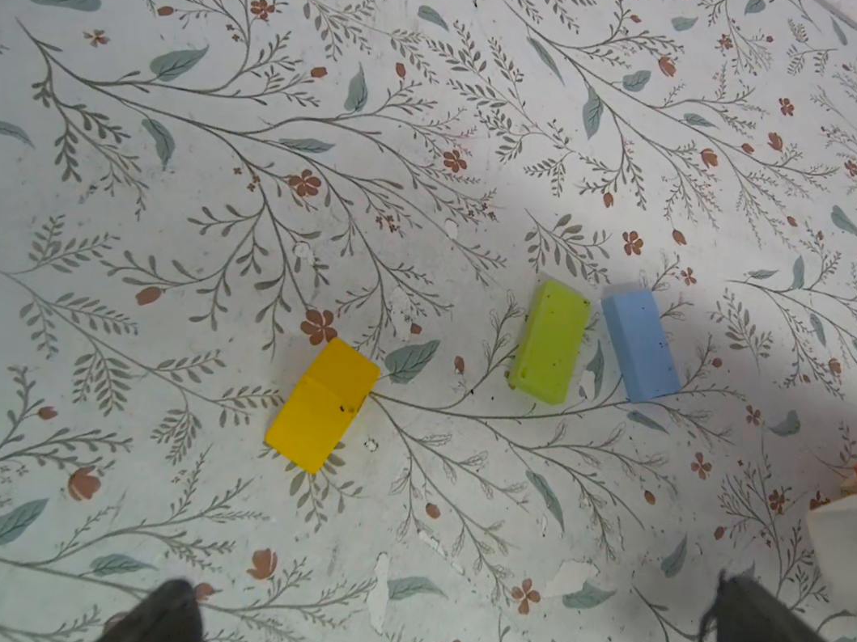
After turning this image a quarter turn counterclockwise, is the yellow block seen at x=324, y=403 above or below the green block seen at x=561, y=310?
below

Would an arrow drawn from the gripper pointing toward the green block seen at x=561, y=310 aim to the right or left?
right

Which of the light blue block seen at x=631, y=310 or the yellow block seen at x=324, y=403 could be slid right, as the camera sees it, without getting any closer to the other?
the light blue block

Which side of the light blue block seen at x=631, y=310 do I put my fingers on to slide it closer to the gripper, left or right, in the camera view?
right

